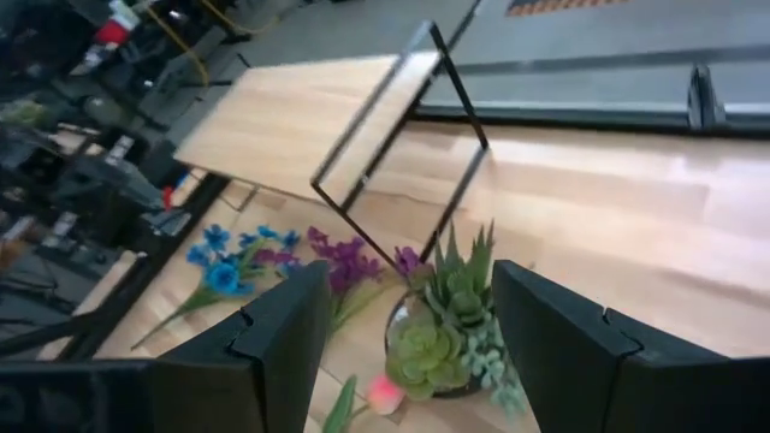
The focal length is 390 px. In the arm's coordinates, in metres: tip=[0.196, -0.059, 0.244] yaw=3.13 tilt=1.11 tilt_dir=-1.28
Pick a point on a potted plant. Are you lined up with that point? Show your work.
Potted plant: pixel (445, 308)
Where the gripper would land if it went straight down: (584, 429)
Gap right in the picture: about -0.063 m
Gap up in the picture: about 0.074 m
Picture right, in the arm's axes = (cos(yaw), sin(yaw)) = (cos(3.13), sin(3.13)) = (-1.000, 0.012)
Picture up, in the arm's axes = (-sin(yaw), cos(yaw)) = (-0.012, -1.000)
Move = gap right * picture right + gap up * picture up = -0.063 * (-1.000, 0.012) + 0.074 * (-0.012, -1.000) = (0.062, -0.075) m
Goal = tip + move = (0.196, -0.059) + (0.062, -0.075) = (0.258, -0.134) m
Distance to move = sqrt(0.062^2 + (-0.075)^2) = 0.097 m
Lined up (within 0.02 m)? 0.097 >= 0.02, so no
